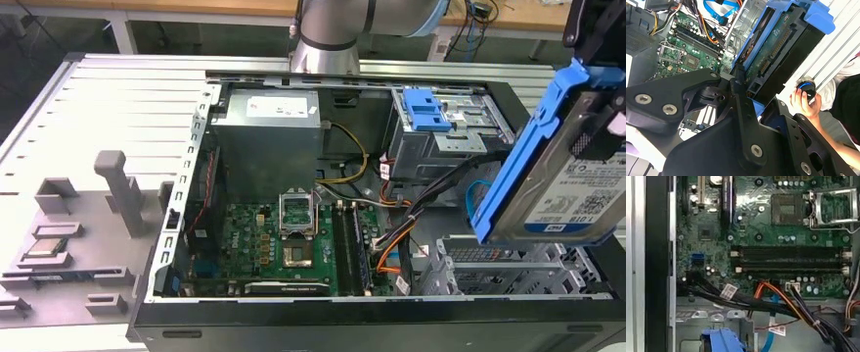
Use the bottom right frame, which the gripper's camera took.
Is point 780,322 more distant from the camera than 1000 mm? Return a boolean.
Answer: false
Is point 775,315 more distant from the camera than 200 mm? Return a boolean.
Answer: true
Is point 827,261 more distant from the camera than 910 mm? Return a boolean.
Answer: false
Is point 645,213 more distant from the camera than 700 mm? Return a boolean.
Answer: false
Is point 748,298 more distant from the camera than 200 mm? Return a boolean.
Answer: true
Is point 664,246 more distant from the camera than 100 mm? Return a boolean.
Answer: true
